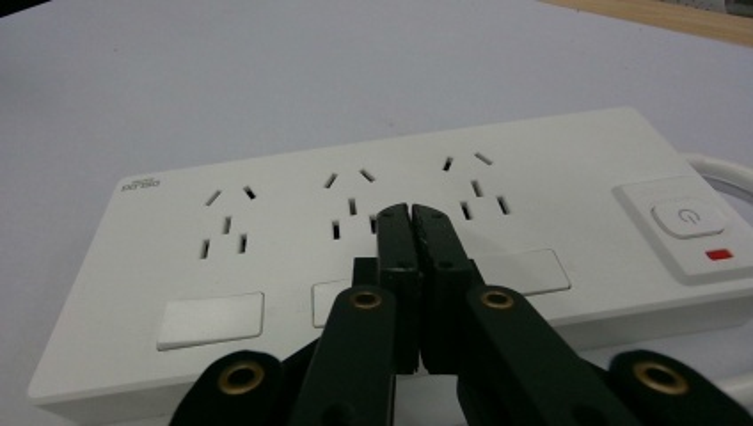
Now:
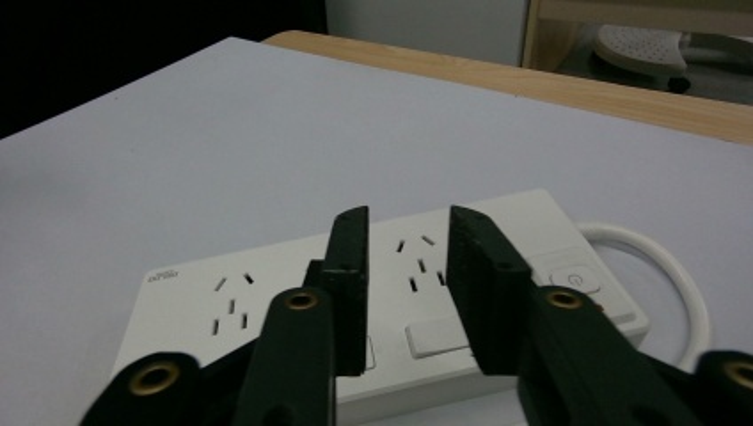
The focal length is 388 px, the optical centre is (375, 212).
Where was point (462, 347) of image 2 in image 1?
[537, 292]
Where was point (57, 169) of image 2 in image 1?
[25, 68]
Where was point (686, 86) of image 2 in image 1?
hidden
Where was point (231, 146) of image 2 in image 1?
[233, 52]
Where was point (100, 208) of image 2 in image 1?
[74, 112]
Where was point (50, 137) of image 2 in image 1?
[19, 33]
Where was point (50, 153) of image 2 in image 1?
[18, 50]
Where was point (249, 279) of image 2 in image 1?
[250, 194]
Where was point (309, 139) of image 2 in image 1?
[326, 47]
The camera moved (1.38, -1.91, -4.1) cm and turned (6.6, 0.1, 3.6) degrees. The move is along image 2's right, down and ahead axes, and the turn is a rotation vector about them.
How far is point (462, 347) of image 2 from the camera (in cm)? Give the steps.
In image 1: (537, 292)
Lens distortion: small
With the camera's turn undone = (537, 292) rotated by (-6.6, -0.1, -3.6) degrees = (547, 329)
Disparity in x = 547 − 462 = 85 px
Pixels from centre = 547 − 375 = 172 px
Depth = (focal length × move right − pixels from centre × move ahead) / disparity = (388 × 1.38 − 172 × (-4.1)) / 85 = (535.44 − (-705.2)) / 85 = 1240.64 / 85 = 14.6 cm
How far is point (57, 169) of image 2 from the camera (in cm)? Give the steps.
In image 1: (25, 68)
Lens distortion: small
With the camera's turn undone = (25, 68) rotated by (-6.6, -0.1, -3.6) degrees = (28, 138)
Disparity in y = 138 − 169 = -31 px
Pixels from centre = 138 − 212 = -74 px
Depth = (focal length × move down − pixels from centre × move ahead) / disparity = (388 × (-1.91) − (-74) × (-4.1)) / (-31) = (-741.08 − 303.4) / (-31) = -1044.48 / (-31) = 33.7 cm
